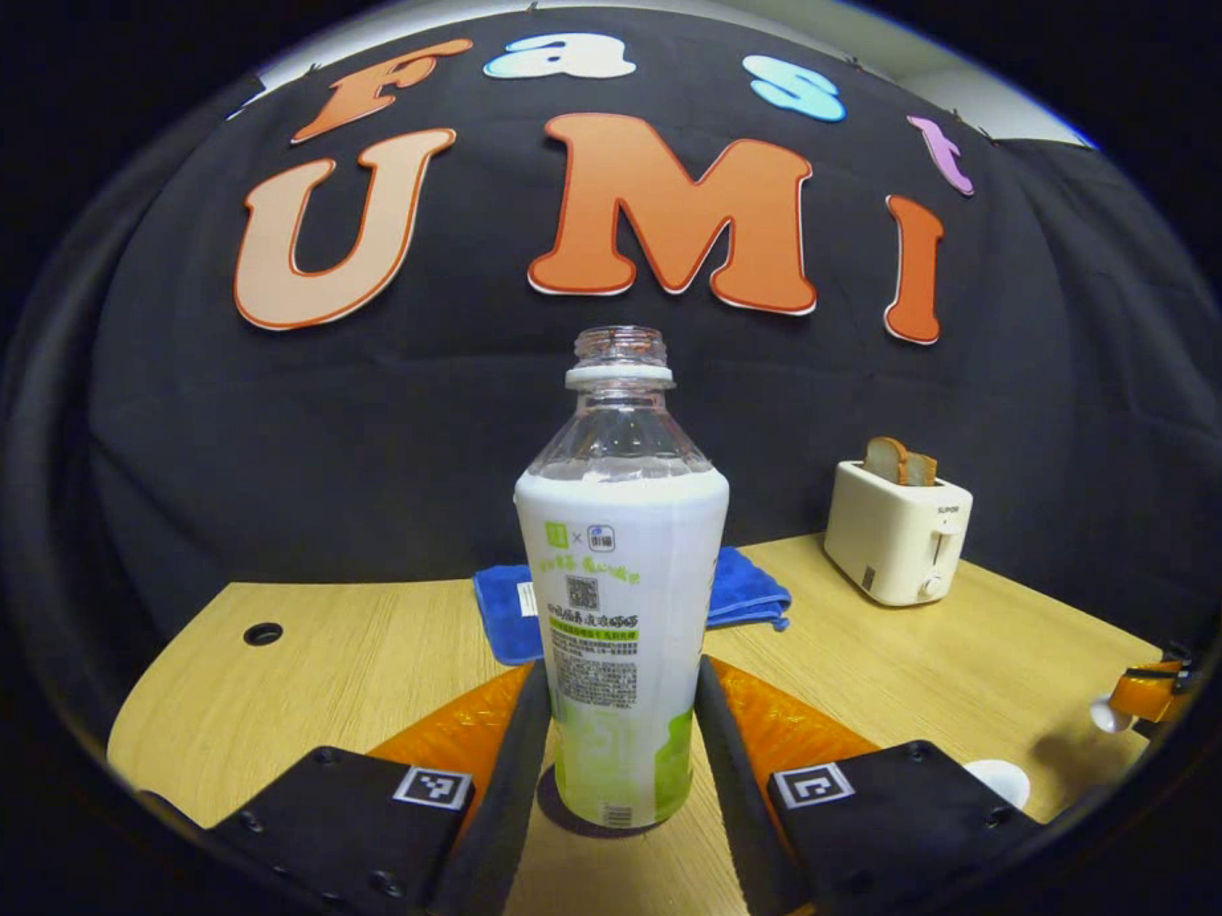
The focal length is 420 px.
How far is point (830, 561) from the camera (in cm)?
52.4
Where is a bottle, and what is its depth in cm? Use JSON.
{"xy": [622, 585], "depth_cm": 10.0}
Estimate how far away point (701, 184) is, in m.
0.385
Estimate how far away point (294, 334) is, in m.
0.365
